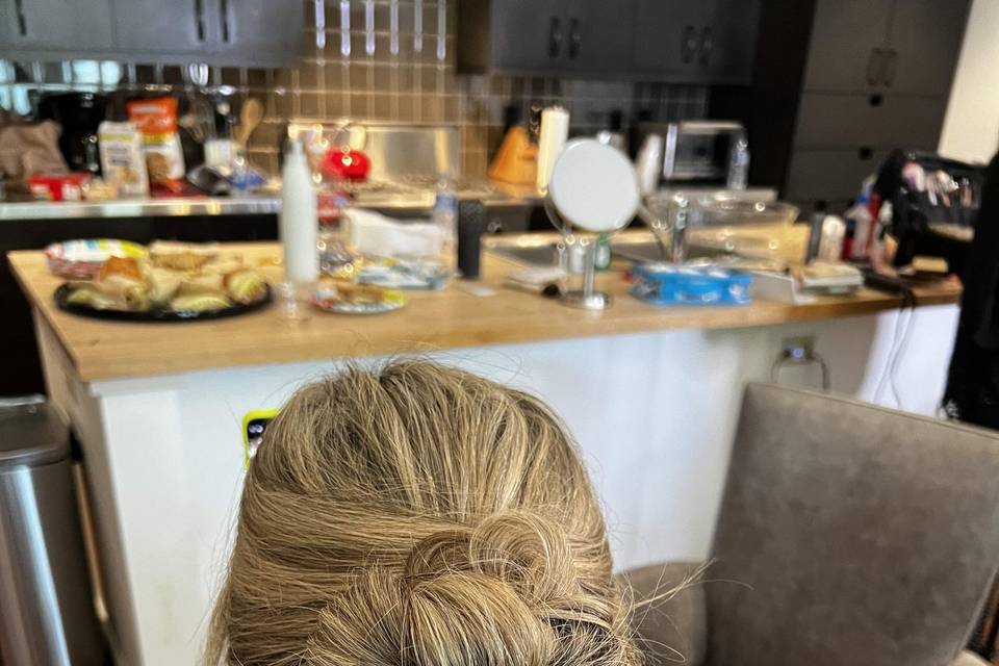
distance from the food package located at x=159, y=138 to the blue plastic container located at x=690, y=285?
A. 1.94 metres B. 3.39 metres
A
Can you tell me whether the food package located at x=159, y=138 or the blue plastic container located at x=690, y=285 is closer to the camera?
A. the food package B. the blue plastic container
B
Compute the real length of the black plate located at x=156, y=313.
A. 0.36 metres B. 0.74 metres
A
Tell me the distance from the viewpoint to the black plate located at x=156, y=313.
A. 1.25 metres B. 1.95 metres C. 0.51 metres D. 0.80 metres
B
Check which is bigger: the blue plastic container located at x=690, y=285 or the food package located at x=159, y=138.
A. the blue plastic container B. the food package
B
